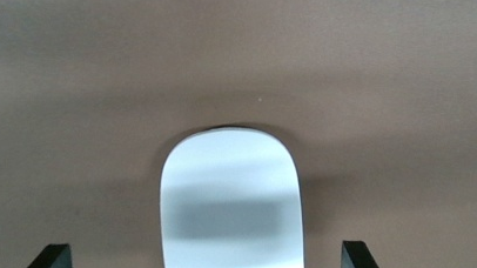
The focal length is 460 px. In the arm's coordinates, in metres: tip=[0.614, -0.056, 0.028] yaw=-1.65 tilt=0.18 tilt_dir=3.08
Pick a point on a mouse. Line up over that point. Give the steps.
Mouse: pixel (232, 239)
Going straight down, the gripper lands at: (212, 213)
Error right in the picture ≈ 0.008 m
Error up in the picture ≈ -0.012 m
Picture right, in the arm's axes = (cos(yaw), sin(yaw)) = (cos(-1.65), sin(-1.65)) = (-0.079, -0.997)
Picture up, in the arm's axes = (-sin(yaw), cos(yaw)) = (0.997, -0.079)
Move = error right × picture right + error up × picture up = 0.008 × (-0.079, -0.997) + (-0.012) × (0.997, -0.079) = (-0.013, -0.007) m
New position = tip + move = (0.614, -0.056) + (-0.013, -0.007) = (0.601, -0.063) m
Length of the move = √((-0.013)² + (-0.007)²) = 0.015 m
Already lined up (within 0.02 m)? 0.015 < 0.02, so yes
